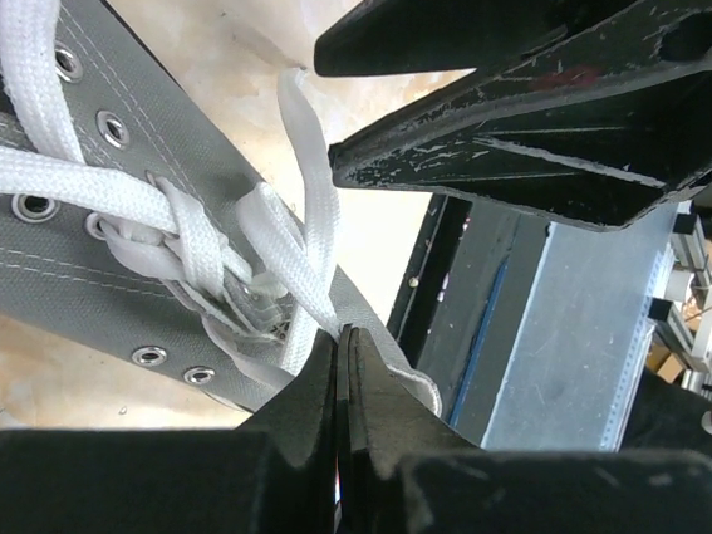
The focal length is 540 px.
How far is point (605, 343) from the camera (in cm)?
60.7
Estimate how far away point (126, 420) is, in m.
0.19
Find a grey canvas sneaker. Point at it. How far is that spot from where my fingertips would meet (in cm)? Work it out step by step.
Where the fingertips would meet: pixel (346, 343), depth: about 14.9 cm
Grey canvas sneaker: pixel (29, 179), depth: about 9.9 cm
Forward = object depth - fingertip depth = 9.9 - 14.9 = -5.0 cm
Right of the fingertips: about -5.8 cm
Down from the fingertips: about -3.6 cm
Distance = sqrt(forward^2 + right^2 + down^2) = sqrt((-5.0)^2 + (-5.8)^2 + (-3.6)^2) = 8.5 cm
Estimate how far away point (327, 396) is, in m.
0.10
